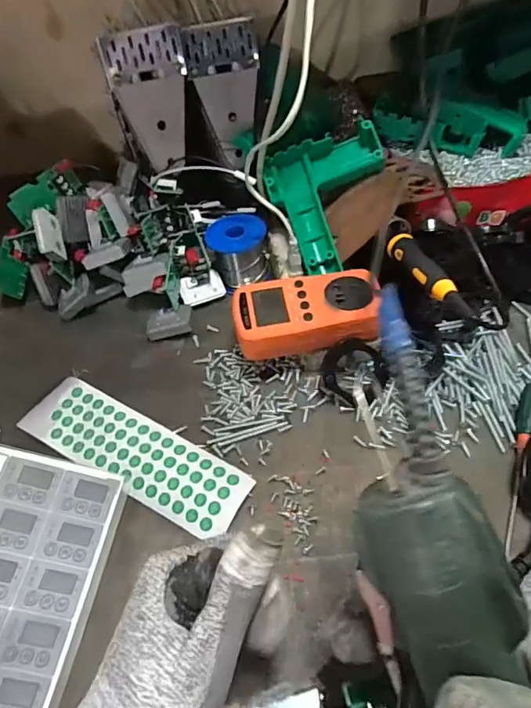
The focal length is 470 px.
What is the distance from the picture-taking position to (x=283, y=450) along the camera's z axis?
0.390m

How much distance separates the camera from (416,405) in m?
0.180

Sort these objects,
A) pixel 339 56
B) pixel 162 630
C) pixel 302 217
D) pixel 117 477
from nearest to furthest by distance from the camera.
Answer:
1. pixel 162 630
2. pixel 117 477
3. pixel 302 217
4. pixel 339 56

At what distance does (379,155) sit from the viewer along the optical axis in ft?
1.486

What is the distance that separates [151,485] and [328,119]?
455 millimetres

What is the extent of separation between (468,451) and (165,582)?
26.7 centimetres

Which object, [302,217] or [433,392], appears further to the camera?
[302,217]

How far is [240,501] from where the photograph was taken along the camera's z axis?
0.363 metres

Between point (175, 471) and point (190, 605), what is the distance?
0.557ft

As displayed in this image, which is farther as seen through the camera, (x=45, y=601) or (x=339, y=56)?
(x=339, y=56)

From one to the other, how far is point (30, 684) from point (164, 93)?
1.646 ft

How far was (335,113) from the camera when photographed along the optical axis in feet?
1.883

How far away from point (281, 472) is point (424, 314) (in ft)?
0.654

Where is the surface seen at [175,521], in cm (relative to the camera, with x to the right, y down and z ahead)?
(-6.8, 12.6, 35.7)

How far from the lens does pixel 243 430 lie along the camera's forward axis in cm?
40.6

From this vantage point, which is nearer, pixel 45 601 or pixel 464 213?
pixel 45 601

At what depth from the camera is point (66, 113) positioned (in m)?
0.627

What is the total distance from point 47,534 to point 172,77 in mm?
428

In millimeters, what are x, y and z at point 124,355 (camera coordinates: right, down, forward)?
(-139, 1, 468)

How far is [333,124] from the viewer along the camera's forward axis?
0.560 metres

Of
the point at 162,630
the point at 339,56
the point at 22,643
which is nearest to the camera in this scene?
the point at 162,630

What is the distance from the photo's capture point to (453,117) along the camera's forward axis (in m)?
0.490

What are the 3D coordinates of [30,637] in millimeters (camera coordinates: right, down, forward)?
(-154, 186, 312)
